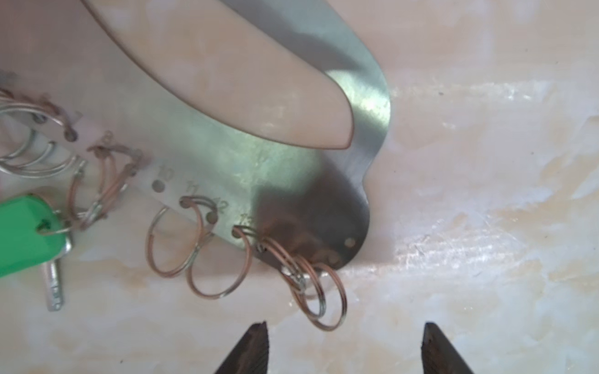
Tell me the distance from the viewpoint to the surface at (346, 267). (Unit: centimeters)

12.0

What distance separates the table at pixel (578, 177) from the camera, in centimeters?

10.1

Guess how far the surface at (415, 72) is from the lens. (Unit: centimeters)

9.7

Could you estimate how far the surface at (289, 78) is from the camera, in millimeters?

102

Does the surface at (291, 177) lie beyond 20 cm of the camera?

no

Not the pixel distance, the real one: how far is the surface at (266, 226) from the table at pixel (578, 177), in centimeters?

11.8

